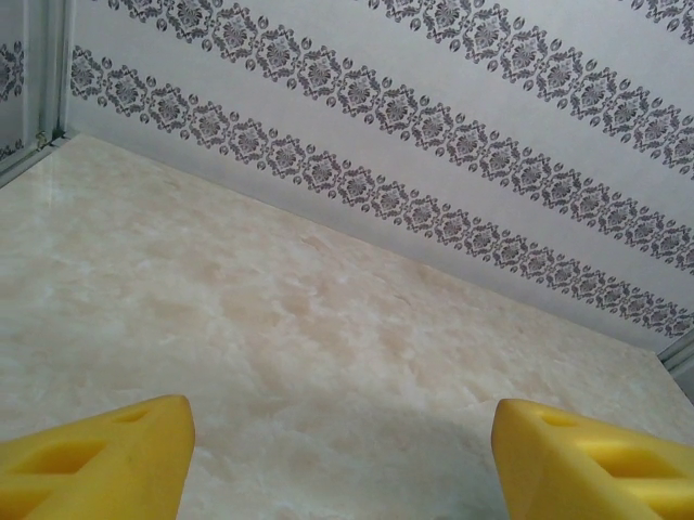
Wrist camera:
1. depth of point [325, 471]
37.7 centimeters
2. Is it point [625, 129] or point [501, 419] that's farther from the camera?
point [625, 129]
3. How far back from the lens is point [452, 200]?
69.4 centimeters
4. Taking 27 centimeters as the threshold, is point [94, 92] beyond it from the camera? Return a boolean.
true
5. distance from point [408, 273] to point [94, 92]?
53.3 centimeters
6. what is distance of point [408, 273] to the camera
68.8 centimeters
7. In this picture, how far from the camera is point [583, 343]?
75.9 centimeters
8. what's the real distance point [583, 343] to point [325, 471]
59.2 centimeters
